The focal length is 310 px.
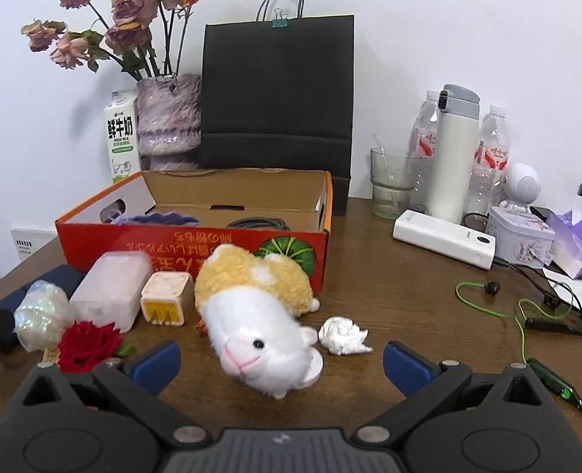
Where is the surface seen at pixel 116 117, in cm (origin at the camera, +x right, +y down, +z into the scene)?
(-34.2, -24.6, 51.7)

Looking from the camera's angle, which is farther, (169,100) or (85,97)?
(85,97)

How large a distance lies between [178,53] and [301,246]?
46.2 cm

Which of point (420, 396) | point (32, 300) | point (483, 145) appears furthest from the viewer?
point (483, 145)

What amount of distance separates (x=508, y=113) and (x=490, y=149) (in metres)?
0.110

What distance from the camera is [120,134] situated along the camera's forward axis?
532 millimetres

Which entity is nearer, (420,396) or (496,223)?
(420,396)

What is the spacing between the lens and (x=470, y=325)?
0.864ft

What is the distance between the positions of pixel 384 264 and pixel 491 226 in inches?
7.97

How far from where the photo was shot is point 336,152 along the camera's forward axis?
0.463m

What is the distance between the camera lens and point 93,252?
12.16 inches

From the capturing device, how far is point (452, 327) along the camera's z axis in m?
0.261

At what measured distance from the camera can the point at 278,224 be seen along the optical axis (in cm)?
42.9

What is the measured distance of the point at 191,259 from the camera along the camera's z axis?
0.300 m

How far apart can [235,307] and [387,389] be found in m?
0.126

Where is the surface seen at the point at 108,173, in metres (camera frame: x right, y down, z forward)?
(-0.467, -0.175, 0.697)

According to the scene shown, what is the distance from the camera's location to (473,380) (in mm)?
76
